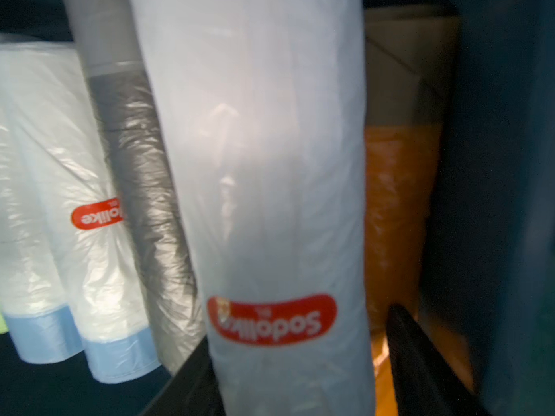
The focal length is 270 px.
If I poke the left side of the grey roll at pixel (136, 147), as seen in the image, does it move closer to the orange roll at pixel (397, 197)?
Yes
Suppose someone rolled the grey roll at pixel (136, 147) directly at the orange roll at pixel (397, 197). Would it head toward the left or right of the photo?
Right
